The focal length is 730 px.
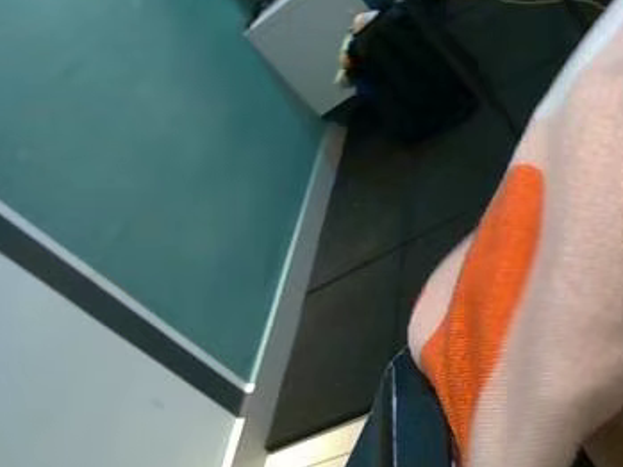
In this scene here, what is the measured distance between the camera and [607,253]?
6.0 centimetres

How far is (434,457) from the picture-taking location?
0.07 meters

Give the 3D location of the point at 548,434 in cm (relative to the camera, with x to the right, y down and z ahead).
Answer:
(2.1, 1.8, 6.1)

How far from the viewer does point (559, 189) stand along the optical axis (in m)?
0.07

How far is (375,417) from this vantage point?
0.08m

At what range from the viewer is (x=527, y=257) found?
67mm

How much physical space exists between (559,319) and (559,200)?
0.038 feet

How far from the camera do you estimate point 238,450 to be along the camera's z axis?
1.55m

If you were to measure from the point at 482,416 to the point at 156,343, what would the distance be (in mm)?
1517

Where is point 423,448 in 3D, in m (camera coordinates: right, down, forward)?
(0.011, 0.022, 0.070)

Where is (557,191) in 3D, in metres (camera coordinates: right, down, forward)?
(0.023, -0.004, 0.066)

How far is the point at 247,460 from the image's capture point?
61.06 inches

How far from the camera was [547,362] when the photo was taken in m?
0.06

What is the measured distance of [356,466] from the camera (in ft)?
0.24
